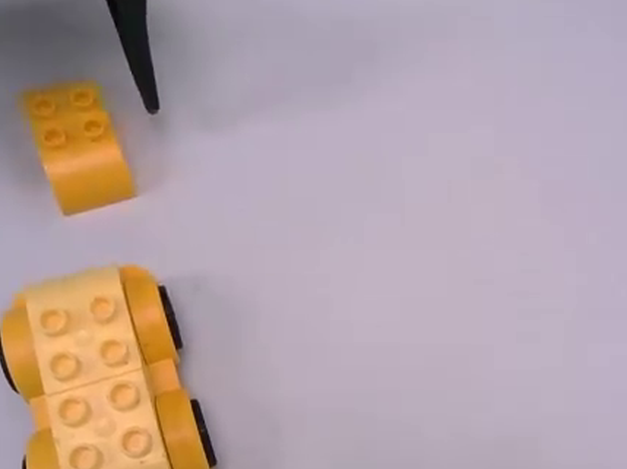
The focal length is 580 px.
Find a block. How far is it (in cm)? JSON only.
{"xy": [85, 165], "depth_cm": 23.7}
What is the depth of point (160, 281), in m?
0.247
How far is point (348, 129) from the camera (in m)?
0.293
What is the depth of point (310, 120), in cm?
29.1
